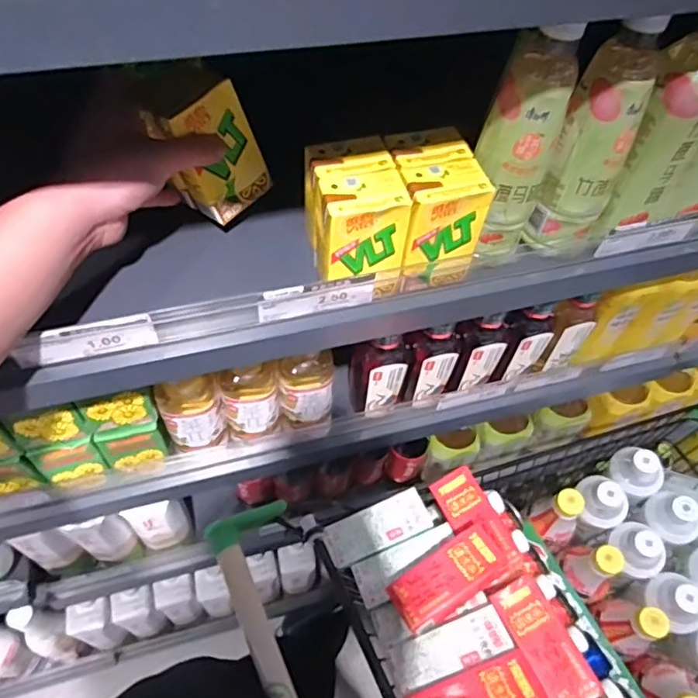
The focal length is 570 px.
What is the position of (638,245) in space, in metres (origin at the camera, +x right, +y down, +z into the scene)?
(0.280, -0.100, 0.548)

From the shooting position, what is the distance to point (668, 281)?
0.664 meters

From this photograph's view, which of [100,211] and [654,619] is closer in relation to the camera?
[100,211]

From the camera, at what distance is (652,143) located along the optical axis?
46.3cm

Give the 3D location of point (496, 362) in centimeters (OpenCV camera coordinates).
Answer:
(18.2, 1.7, 69.9)

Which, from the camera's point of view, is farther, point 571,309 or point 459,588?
point 571,309

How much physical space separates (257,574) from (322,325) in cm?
77.9

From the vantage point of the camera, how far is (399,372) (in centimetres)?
65.4

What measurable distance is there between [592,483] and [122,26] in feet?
2.888

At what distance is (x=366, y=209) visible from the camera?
0.419 metres

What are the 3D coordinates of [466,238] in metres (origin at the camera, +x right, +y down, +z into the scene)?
(0.098, -0.092, 0.473)

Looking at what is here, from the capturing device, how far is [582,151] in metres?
0.458

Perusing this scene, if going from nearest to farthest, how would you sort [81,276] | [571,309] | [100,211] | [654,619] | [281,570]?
[100,211] → [81,276] → [571,309] → [654,619] → [281,570]

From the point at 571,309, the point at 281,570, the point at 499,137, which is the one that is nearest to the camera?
the point at 499,137

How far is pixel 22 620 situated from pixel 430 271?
929 millimetres

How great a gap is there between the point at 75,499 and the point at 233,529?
0.209 m

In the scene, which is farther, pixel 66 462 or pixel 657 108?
pixel 66 462

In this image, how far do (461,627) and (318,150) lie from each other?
0.502 metres

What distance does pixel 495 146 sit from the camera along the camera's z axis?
0.444m

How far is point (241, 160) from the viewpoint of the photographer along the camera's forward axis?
0.496 metres

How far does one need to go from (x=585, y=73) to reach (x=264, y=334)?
12.94 inches

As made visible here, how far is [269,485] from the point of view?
0.914 m

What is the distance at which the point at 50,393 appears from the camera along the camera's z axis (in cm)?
45.8
